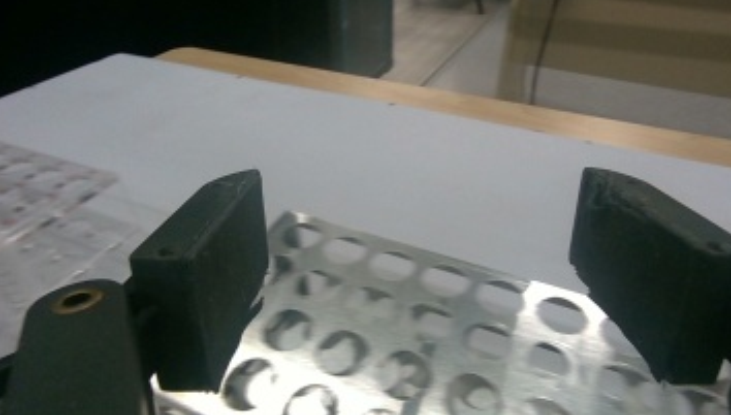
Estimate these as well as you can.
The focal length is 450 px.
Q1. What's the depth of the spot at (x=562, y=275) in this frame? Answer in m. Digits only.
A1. 0.282

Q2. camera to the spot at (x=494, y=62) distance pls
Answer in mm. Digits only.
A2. 2486

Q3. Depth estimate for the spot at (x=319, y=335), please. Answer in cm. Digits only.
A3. 16.5

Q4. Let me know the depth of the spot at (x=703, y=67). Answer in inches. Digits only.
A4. 49.9

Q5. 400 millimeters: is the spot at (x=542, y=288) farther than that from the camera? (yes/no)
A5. no

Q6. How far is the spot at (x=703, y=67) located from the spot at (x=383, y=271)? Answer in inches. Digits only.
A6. 60.4

